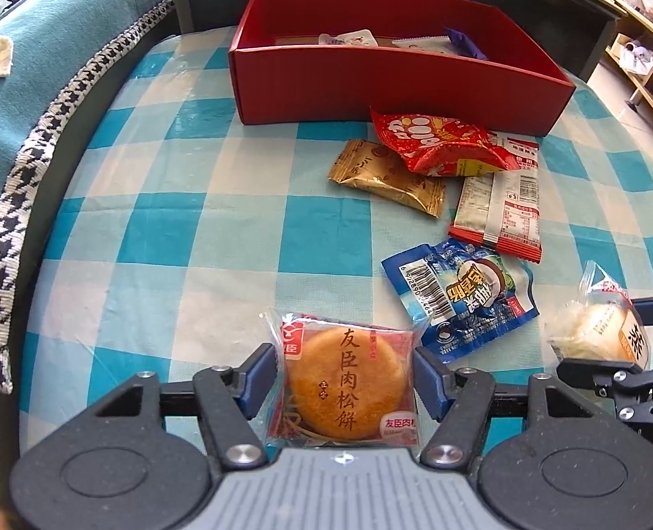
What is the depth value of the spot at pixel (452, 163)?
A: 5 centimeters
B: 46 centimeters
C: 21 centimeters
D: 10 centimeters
C
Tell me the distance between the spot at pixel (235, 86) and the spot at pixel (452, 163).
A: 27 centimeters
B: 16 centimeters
B
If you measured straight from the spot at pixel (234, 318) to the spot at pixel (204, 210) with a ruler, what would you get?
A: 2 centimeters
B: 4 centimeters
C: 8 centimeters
C
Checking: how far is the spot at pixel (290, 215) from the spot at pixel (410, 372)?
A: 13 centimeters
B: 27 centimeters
A
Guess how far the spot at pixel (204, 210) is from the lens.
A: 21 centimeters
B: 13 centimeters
A
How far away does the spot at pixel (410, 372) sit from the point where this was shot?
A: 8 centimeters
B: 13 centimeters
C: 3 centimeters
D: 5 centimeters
B
